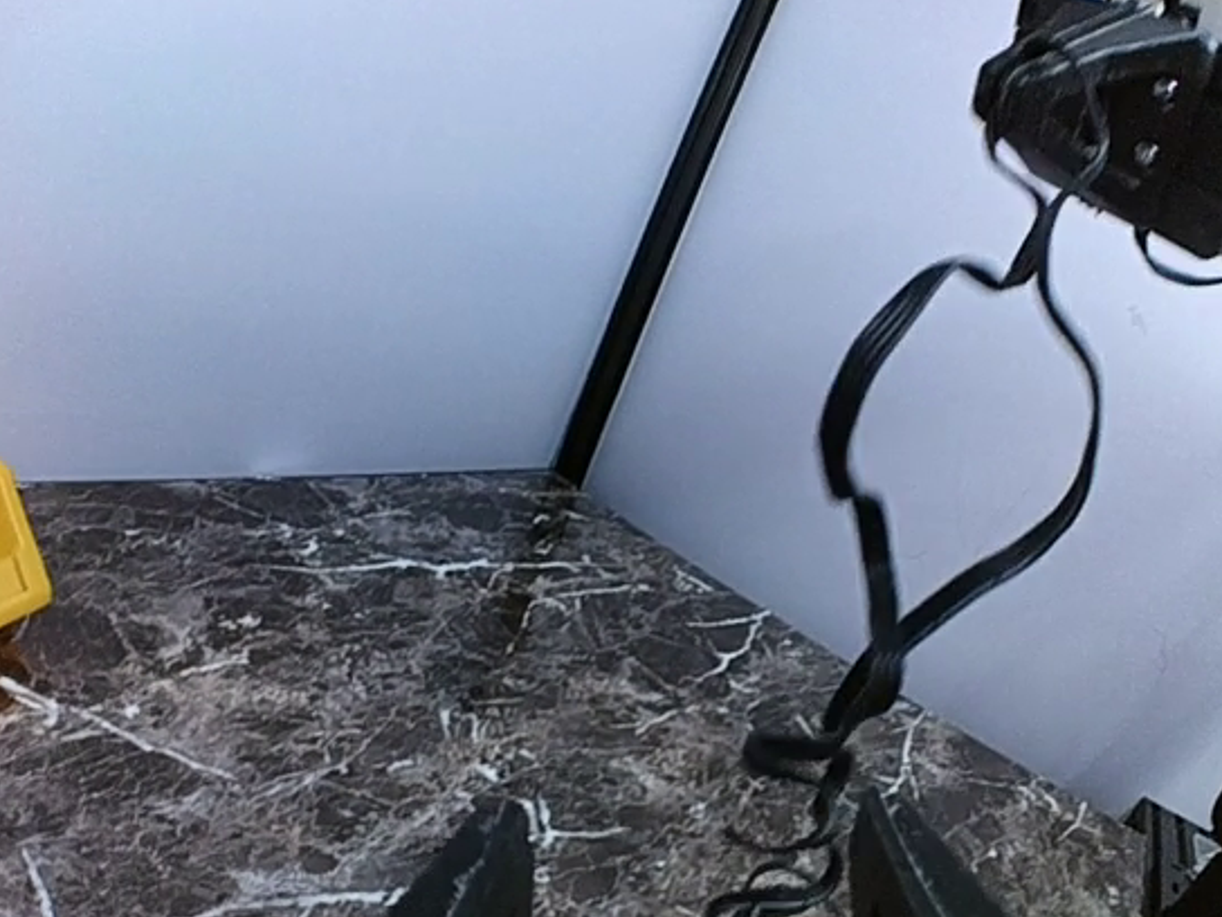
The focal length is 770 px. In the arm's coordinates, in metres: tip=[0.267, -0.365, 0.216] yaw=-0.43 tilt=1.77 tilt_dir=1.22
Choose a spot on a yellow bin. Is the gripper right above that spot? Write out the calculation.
Yellow bin: at (12, 583)
Spot straight below the gripper: below the image
Error right in the image: about -0.276 m
Error up in the image: about 0.160 m
Image right, in the arm's axes = (cos(yaw), sin(yaw)) = (cos(-0.43), sin(-0.43)) = (0.909, -0.417)
Image up, in the arm's axes = (-sin(yaw), cos(yaw)) = (0.417, 0.909)
Move = error right * image right + error up * image up = -0.276 * (0.909, -0.417) + 0.160 * (0.417, 0.909) = (-0.184, 0.261) m
New position = tip + move = (0.267, -0.365) + (-0.184, 0.261) = (0.083, -0.104) m
Length of the move = sqrt((-0.184)^2 + 0.261^2) = 0.319 m
Lined up (within 0.02 m)? 0.319 >= 0.02, so no
